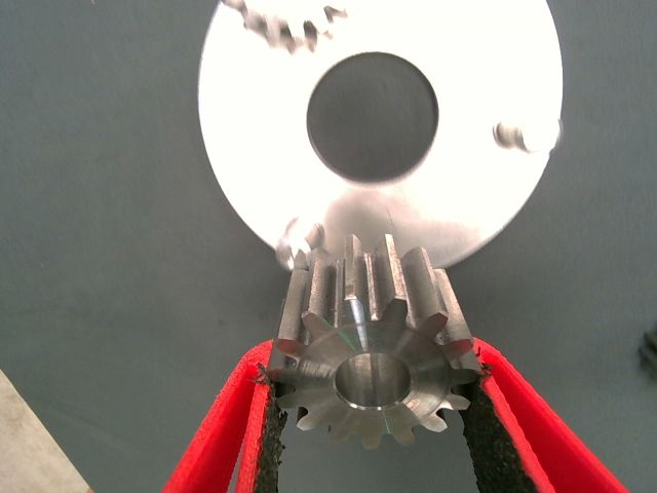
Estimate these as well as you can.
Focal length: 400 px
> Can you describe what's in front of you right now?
I'm holding a toothed metal gear between my red and black fingers. Beyond it, a shiny metal plate with a hole in the middle and short pegs lies on a dark grey surface. There is a pale patch in the lower left corner and something dark at the right edge.
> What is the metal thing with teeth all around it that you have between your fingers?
A gear
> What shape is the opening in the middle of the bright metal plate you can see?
The opening in the middle of the plate is round.
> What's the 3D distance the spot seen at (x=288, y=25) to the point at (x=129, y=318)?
about 16.6 cm
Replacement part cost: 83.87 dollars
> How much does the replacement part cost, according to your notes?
83.87 dollars
